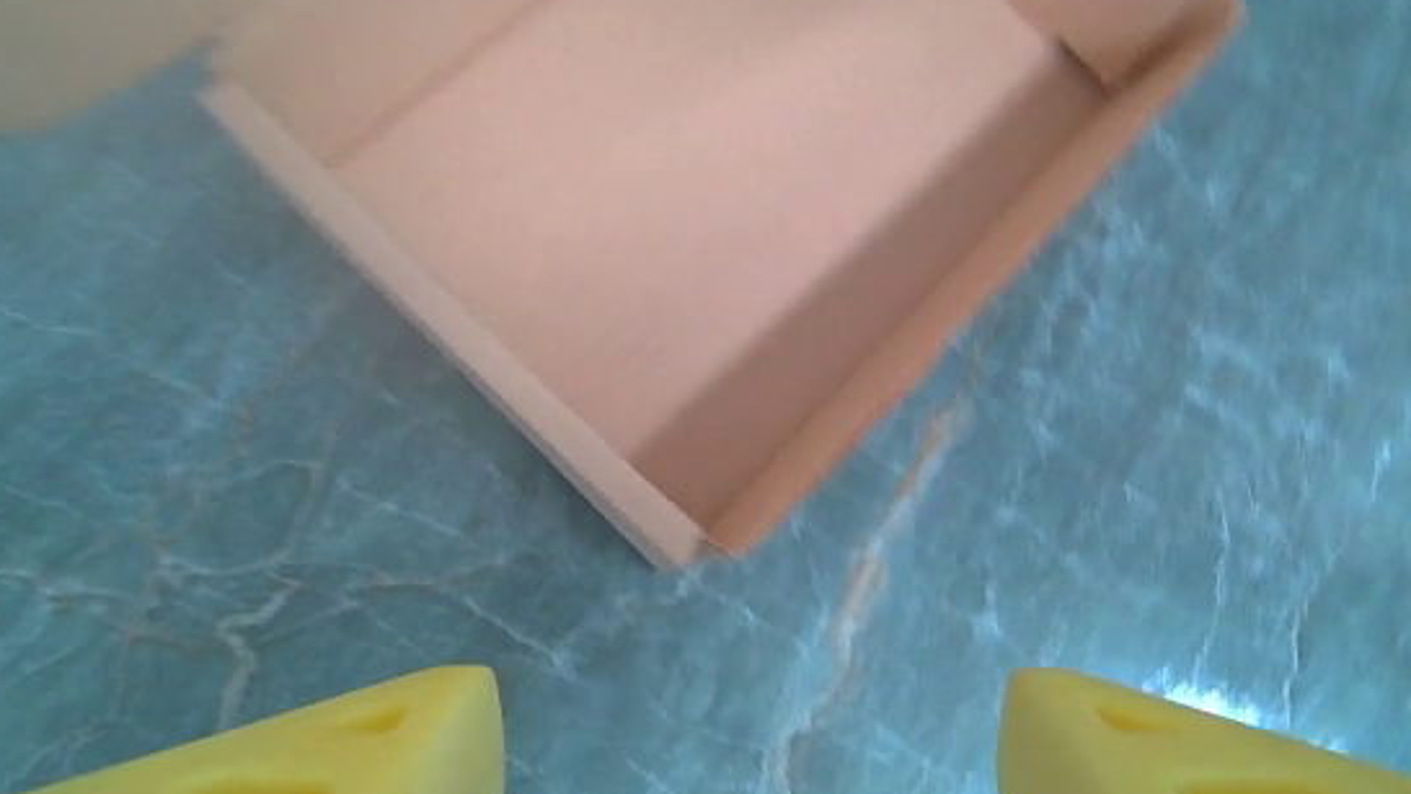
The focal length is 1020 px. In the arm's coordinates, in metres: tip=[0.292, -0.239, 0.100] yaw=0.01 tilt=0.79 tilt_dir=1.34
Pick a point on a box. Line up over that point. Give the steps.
Box: at (688, 50)
Spot straight below the gripper: (638, 694)
Offset right in the picture ≈ 0.007 m
Offset up in the picture ≈ 0.127 m
Picture right, in the arm's axes = (cos(yaw), sin(yaw)) = (cos(0.01), sin(0.01)) = (1.000, 0.010)
Picture up, in the arm's axes = (-sin(yaw), cos(yaw)) = (-0.010, 1.000)
Move = offset right · picture right + offset up · picture up = 0.007 · (1.000, 0.010) + 0.127 · (-0.010, 1.000) = (0.006, 0.127) m
Target = tip + move = (0.292, -0.239) + (0.006, 0.127) = (0.298, -0.112) m
Distance to move = √(0.006² + 0.127²) = 0.127 m
Lined up to begin with (within 0.02 m)? 0.127 ≥ 0.02, so no
